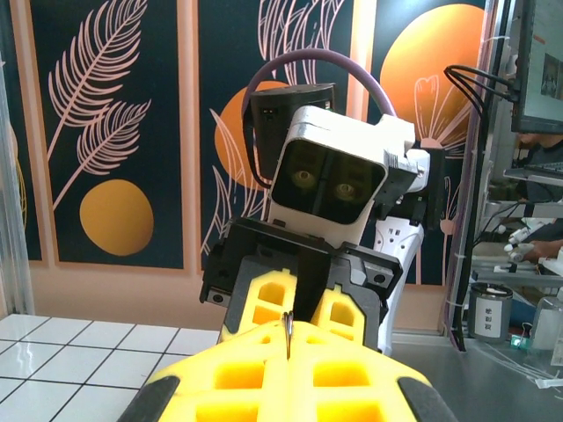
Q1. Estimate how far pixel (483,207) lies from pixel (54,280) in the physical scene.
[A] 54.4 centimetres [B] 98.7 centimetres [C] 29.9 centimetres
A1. [B]

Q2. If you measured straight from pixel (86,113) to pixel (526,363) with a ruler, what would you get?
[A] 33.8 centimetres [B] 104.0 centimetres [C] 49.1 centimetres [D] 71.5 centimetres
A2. [B]

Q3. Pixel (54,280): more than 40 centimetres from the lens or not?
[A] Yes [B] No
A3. [A]

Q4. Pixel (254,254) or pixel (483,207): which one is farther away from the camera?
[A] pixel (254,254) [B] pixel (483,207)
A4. [B]

